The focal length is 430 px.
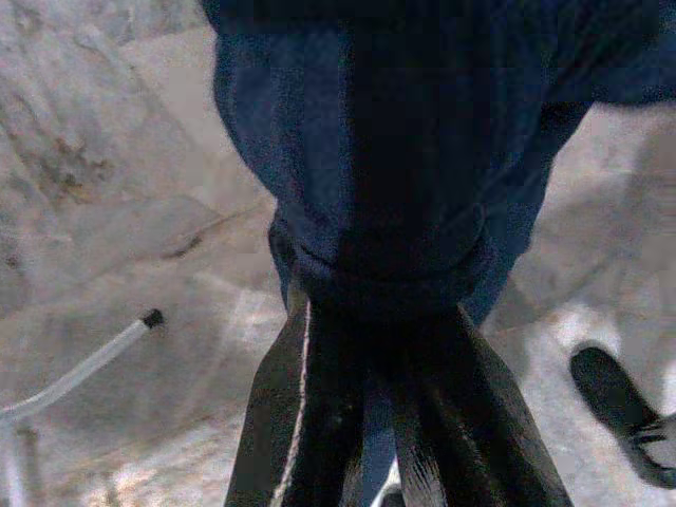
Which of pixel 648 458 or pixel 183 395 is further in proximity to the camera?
pixel 183 395

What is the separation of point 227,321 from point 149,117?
453 millimetres

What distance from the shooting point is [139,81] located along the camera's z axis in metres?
0.878

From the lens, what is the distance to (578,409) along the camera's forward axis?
60.6cm

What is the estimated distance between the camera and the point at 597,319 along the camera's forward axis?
634 mm

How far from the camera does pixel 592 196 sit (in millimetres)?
679

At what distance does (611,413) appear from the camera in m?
0.574

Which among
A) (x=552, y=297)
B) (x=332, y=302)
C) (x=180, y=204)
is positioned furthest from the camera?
(x=180, y=204)

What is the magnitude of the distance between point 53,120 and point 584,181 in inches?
40.81

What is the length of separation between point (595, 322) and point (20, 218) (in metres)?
1.056

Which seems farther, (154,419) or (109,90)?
(109,90)

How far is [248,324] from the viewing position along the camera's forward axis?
0.709m

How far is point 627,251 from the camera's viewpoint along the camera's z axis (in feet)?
2.141

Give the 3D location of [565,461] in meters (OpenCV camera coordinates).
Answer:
(0.316, 0.293, 0.590)

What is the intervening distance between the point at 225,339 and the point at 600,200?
2.139ft

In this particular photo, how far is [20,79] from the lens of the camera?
938 millimetres

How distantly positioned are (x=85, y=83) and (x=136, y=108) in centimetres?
15.2

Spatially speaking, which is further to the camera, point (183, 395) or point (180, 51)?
point (180, 51)

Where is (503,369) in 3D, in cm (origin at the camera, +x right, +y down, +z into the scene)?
(2.5, 1.8, 6.4)

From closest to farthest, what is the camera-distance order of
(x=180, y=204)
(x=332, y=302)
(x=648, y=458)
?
1. (x=332, y=302)
2. (x=648, y=458)
3. (x=180, y=204)

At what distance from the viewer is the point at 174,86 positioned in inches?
33.82

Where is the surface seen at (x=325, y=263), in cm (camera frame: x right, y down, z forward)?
(-0.2, 0.2, 6.6)

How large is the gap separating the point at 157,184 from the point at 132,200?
0.188 ft
